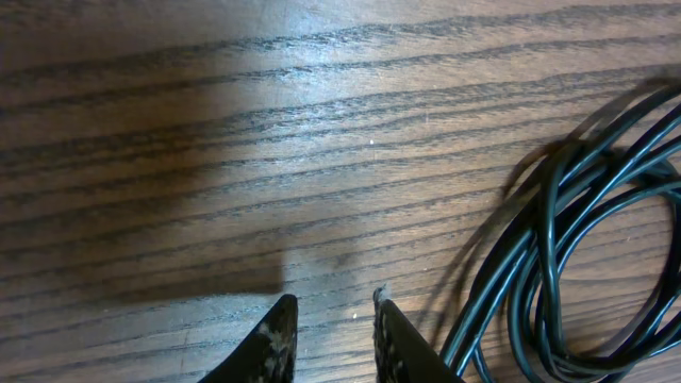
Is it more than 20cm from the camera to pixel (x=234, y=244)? No.
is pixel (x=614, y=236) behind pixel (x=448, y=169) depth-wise Yes.
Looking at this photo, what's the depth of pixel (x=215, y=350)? About 10.2cm.
